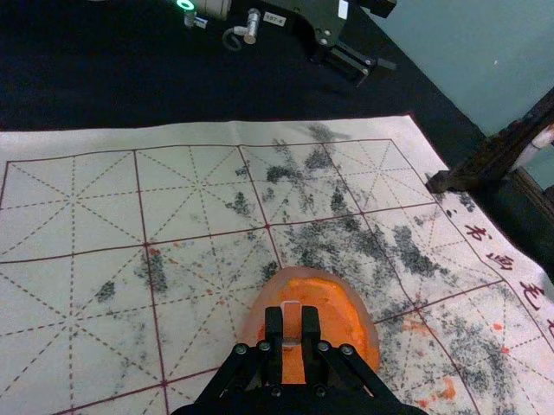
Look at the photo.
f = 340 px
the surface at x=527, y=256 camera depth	13.4in
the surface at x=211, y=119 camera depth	14.3in
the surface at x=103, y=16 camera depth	17.0in
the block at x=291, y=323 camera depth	6.0in
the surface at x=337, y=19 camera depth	11.2in
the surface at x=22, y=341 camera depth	8.0in
